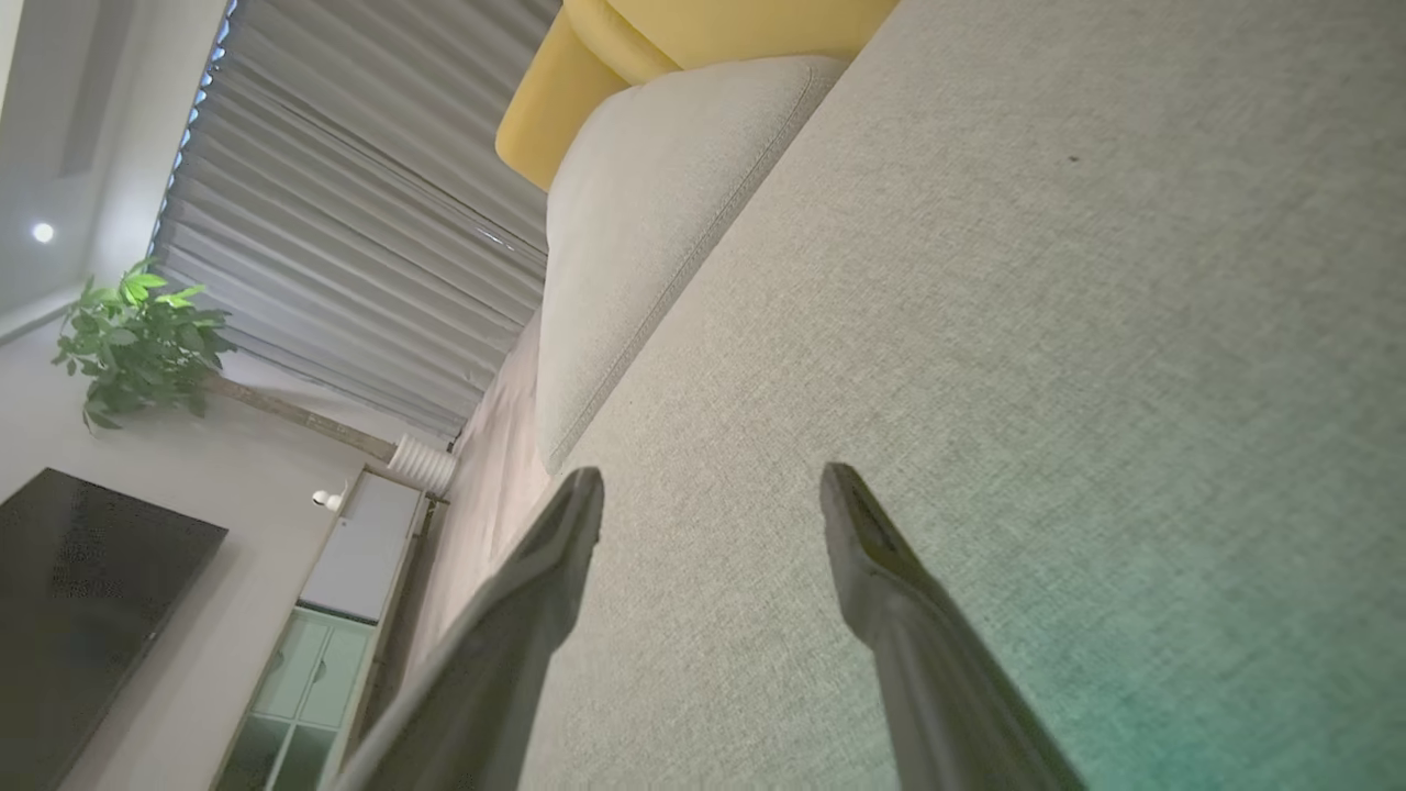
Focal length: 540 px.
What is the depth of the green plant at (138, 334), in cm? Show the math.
Actual size ≈ 64.8 cm
Opposite edges: (119, 281), (166, 408)
Size in pixels = √((166 - 119)² + (408 - 281)²) = 135 px
Depth = focal length · actual size / size in pixels = 540 · 64.8 / 135 = 259.2 cm
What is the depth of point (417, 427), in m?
3.908
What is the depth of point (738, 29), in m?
0.741
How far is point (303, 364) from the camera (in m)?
3.517
